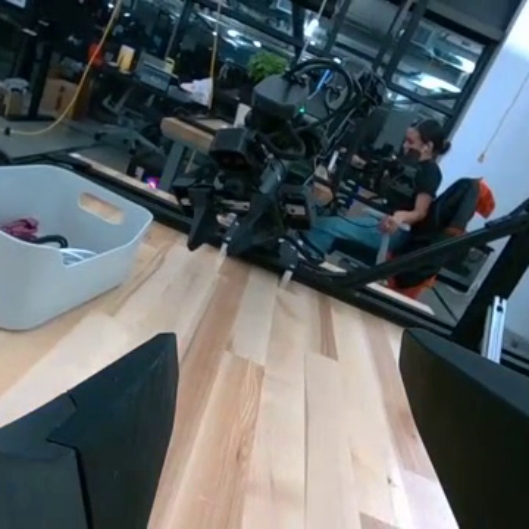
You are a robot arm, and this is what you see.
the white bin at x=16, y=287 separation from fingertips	11.6 inches.
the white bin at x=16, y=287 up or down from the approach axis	Down.
